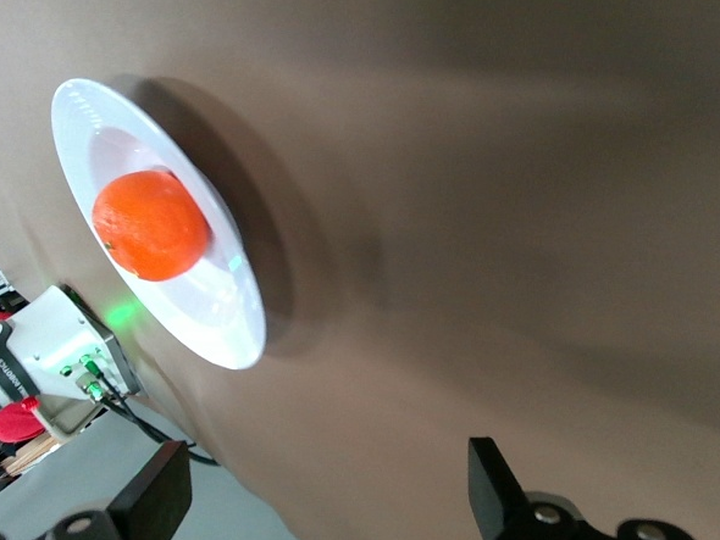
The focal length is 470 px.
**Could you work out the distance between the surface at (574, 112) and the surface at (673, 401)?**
11.6 centimetres

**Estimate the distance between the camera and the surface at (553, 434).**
22.7 centimetres

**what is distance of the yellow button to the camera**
not in this picture

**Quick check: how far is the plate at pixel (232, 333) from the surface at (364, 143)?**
18.6 centimetres

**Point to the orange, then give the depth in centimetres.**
(151, 222), 28.2 centimetres

